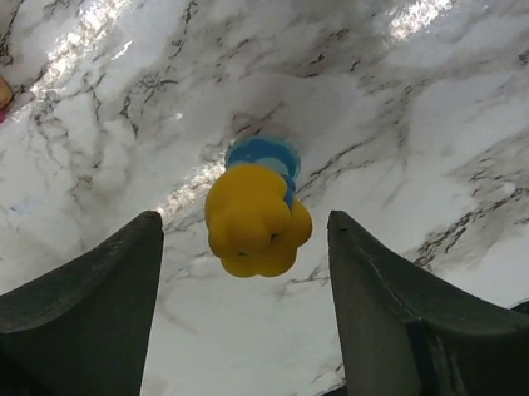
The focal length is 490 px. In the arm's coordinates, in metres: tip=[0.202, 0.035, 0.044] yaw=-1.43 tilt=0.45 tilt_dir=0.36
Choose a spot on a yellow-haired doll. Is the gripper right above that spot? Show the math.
Yellow-haired doll: at (258, 213)
Spot straight below the gripper: (243, 224)
Offset right in the image ≈ 0.006 m
Offset up in the image ≈ 0.011 m
Image right, in the arm's axes = (cos(yaw), sin(yaw)) = (cos(-1.43), sin(-1.43)) = (0.140, -0.990)
Image up, in the arm's axes = (-sin(yaw), cos(yaw)) = (0.990, 0.140)
Move = offset right · image right + offset up · image up = 0.006 · (0.140, -0.990) + 0.011 · (0.990, 0.140) = (0.012, -0.004) m
Target = tip + move = (0.202, 0.035) + (0.012, -0.004) = (0.214, 0.031) m
Length of the move = √(0.012² + (-0.004)²) = 0.013 m
Lined up (within 0.02 m)? 0.013 < 0.02, so yes
